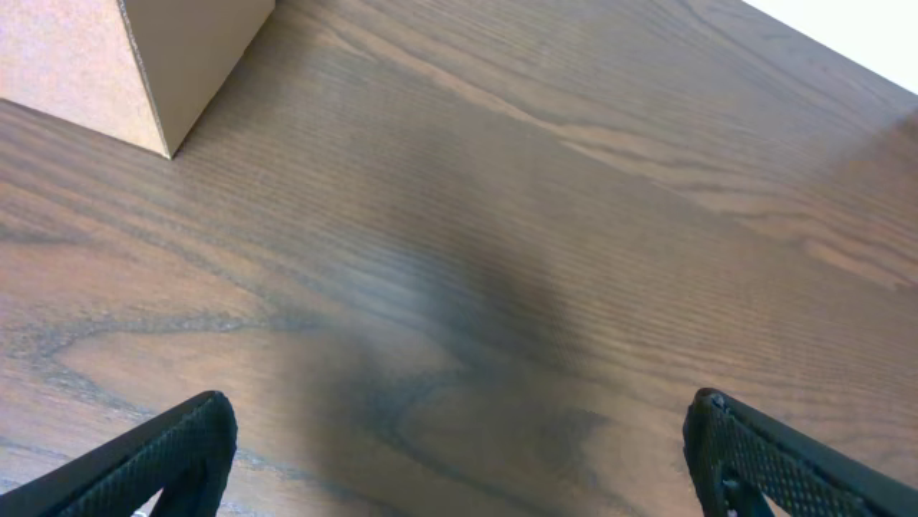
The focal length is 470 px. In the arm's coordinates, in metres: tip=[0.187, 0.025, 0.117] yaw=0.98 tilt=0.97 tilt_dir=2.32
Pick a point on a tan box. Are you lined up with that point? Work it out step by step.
Tan box: at (119, 65)
Where the gripper would land if lowered straight down: (360, 472)
Offset right in the image ~ -0.120 m
Offset up in the image ~ 0.139 m
Image right, in the arm's axes = (cos(yaw), sin(yaw)) = (cos(0.98), sin(0.98)) = (0.557, 0.830)
Image up, in the arm's axes = (-sin(yaw), cos(yaw)) = (-0.830, 0.557)
Move = offset right * image right + offset up * image up = -0.120 * (0.557, 0.830) + 0.139 * (-0.830, 0.557) = (-0.182, -0.022) m
Target = tip + move = (0.187, 0.025) + (-0.182, -0.022) = (0.005, 0.003) m
Distance to move = sqrt((-0.182)**2 + (-0.022)**2) = 0.183 m
Lined up (within 0.02 m)? 0.183 >= 0.02, so no
